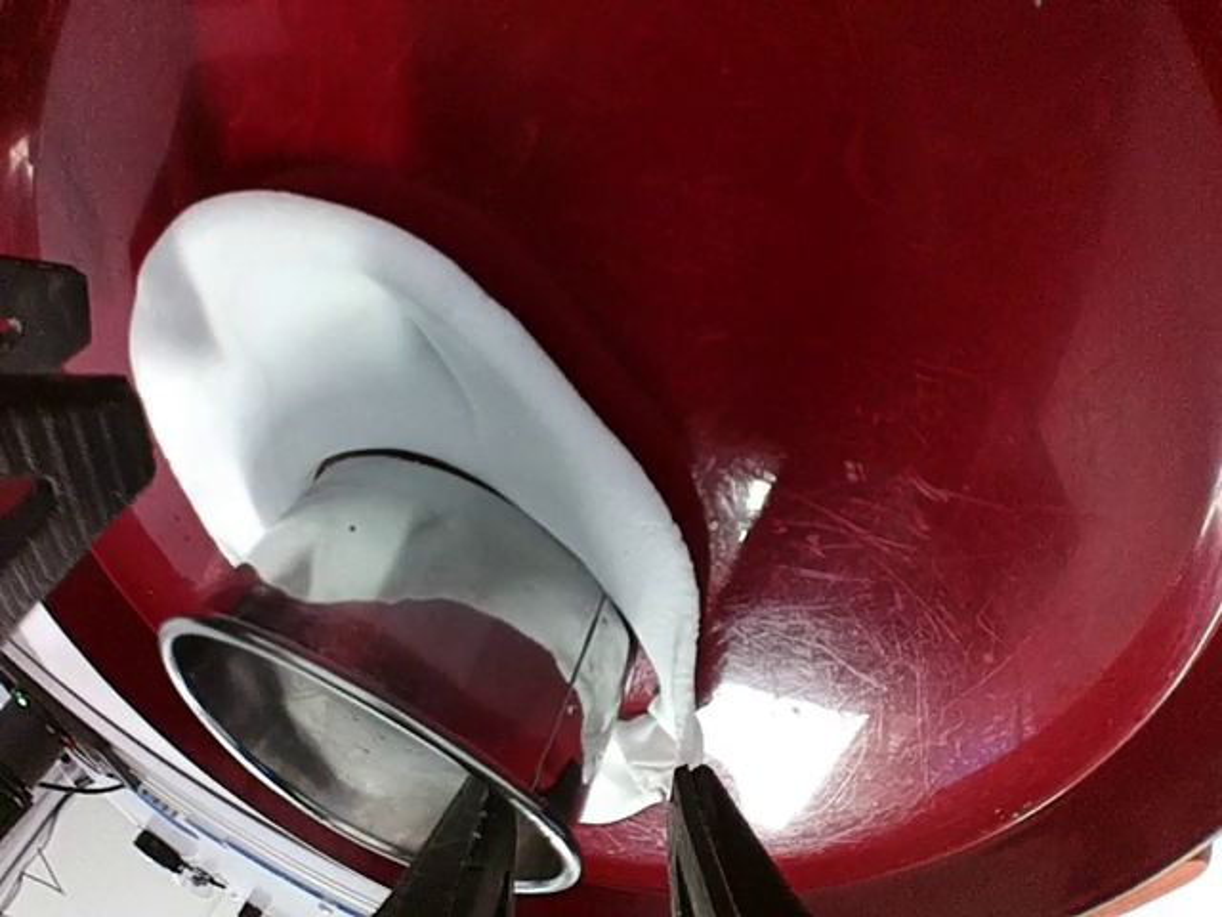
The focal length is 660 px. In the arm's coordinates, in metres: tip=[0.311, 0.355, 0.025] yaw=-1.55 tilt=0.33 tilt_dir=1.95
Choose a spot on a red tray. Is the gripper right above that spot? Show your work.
Red tray: pixel (917, 383)
Going straight down, the gripper lands at: (642, 702)
Error right in the picture ≈ 0.028 m
Error up in the picture ≈ 0.063 m
Picture right, in the arm's axes = (cos(yaw), sin(yaw)) = (cos(-1.55), sin(-1.55)) = (0.021, -1.000)
Picture up, in the arm's axes = (-sin(yaw), cos(yaw)) = (1.000, 0.021)
Move = error right × picture right + error up × picture up = 0.028 × (0.021, -1.000) + 0.063 × (1.000, 0.021) = (0.064, -0.027) m
New position = tip + move = (0.311, 0.355) + (0.064, -0.027) = (0.375, 0.328) m
Distance to move = √(0.064² + (-0.027)²) = 0.069 m
Lined up (within 0.02 m)? 0.069 ≥ 0.02, so no
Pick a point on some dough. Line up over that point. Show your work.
Dough: pixel (365, 344)
Going straight down, the gripper lands at: (642, 702)
Error right in the picture ≈ -0.039 m
Error up in the picture ≈ 0.062 m
Picture right, in the arm's axes = (cos(yaw), sin(yaw)) = (cos(-1.55), sin(-1.55)) = (0.021, -1.000)
Picture up, in the arm's axes = (-sin(yaw), cos(yaw)) = (1.000, 0.021)
Move = error right × picture right + error up × picture up = -0.039 × (0.021, -1.000) + 0.062 × (1.000, 0.021) = (0.061, 0.040) m
New position = tip + move = (0.311, 0.355) + (0.061, 0.040) = (0.372, 0.395) m
Distance to move = √(0.061² + 0.040²) = 0.073 m
Lined up before the move (within 0.02 m)? 0.073 ≥ 0.02, so no
